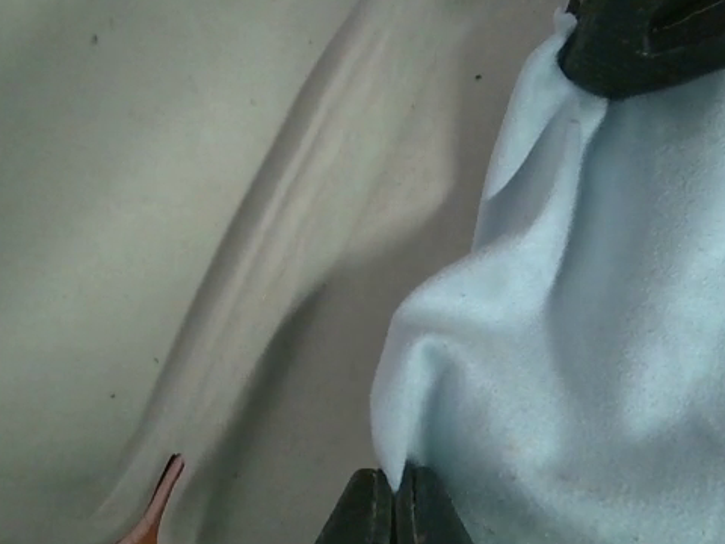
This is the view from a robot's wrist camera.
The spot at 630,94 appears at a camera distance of eleven centimetres.
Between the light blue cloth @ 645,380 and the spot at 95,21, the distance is twelve centimetres.
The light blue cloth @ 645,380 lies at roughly nine centimetres from the camera.
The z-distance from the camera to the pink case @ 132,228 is eleven centimetres.
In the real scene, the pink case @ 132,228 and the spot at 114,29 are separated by four centimetres, point to point.
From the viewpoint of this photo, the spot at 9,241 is ten centimetres away.
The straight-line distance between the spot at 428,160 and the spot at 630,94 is four centimetres.
